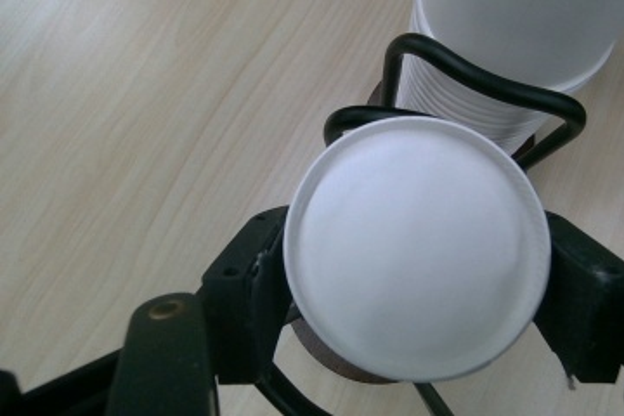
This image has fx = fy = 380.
Looking from the camera, where would a wedge on the paper cup at (416, 247) stop it from drifting sideways into the topmost cup at (539, 42), left or right?
Answer:
right
An arm moving in from the image's left side grabs the first object it reaches horizontally. Which is it, the topmost cup at (539, 42) or the paper cup at (416, 247)?
Answer:
the paper cup
If each object's y is its pixel distance from the top edge of the image, which is nearer zero, the topmost cup at (539, 42) or the paper cup at (416, 247)?
Answer:
the topmost cup
Measuring distance in pixels from the image's bottom edge, which of the topmost cup at (539, 42) or the paper cup at (416, 247) is closer?
Answer:
the paper cup
